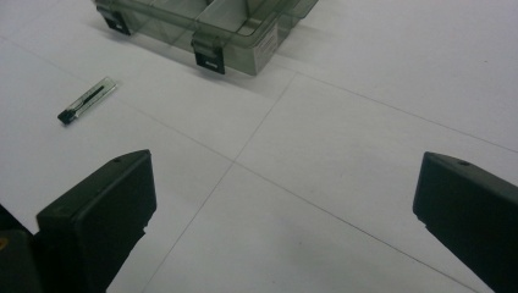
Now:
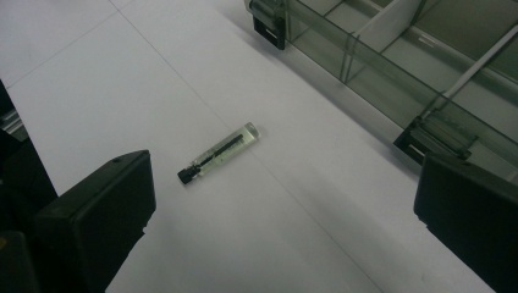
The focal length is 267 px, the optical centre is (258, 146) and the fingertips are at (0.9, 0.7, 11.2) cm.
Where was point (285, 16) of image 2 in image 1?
[120, 10]
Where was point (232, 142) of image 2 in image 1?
[96, 92]
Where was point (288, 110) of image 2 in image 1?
[136, 67]
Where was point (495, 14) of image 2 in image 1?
out of view
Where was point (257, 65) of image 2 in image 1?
[114, 48]
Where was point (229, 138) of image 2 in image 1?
[92, 89]
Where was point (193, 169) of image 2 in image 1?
[68, 111]
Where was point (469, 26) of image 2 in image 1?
out of view
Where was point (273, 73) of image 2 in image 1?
[125, 51]
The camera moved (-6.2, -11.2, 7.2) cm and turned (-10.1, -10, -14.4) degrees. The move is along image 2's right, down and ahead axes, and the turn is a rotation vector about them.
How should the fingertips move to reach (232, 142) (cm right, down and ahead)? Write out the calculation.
Same point in image 1: (96, 92)
Lens distortion: small
With the camera's turn undone = (96, 92) rotated by (10.1, 10, 14.4) degrees = (169, 15)
Parallax in y = 15 - 142 = -127 px
Pixels from centre = 15 - 146 = -131 px
Depth = (focal length * move down - pixels from centre * move ahead) / parallax = (267 * (-11.2) - (-131) * 7.2) / (-127) = (-2990.4 - (-943.2)) / (-127) = -2047.2 / (-127) = 16.1 cm
Right of the camera = (x - centre x) * depth / focal length = (232 - 258) * 16.1 / 267 = -1.6 cm
Down from the camera = (y - centre y) * depth / focal length = (142 - 146) * 16.1 / 267 = -0.2 cm
From the fingertips = (right, down, depth) - fingertips = (-1.6, -0.2, 16.1) - (0.9, 0.7, 11.2) = (-2.5, -0.9, 4.9) cm
Between the fingers? no
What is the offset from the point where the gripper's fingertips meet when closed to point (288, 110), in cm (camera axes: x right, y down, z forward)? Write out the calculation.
Same point in image 1: (136, 67)
Lens distortion: small
With the camera's turn undone = (136, 67) rotated by (10.1, 10, 14.4) degrees = (210, -4)
Parallax in y = -4 - 110 = -114 px
Pixels from centre = -4 - 146 = -150 px
Depth = (focal length * move down - pixels from centre * move ahead) / parallax = (267 * (-11.2) - (-150) * 7.2) / (-114) = (-2990.4 - (-1080)) / (-114) = -1910.4 / (-114) = 16.8 cm
Right of the camera = (x - centre x) * depth / focal length = (288 - 258) * 16.8 / 267 = 1.9 cm
Down from the camera = (y - centre y) * depth / focal length = (110 - 146) * 16.8 / 267 = -2.3 cm
From the fingertips = (right, down, depth) - fingertips = (1.9, -2.3, 16.8) - (0.9, 0.7, 11.2) = (1.0, -3.0, 5.6) cm
Between the fingers? no
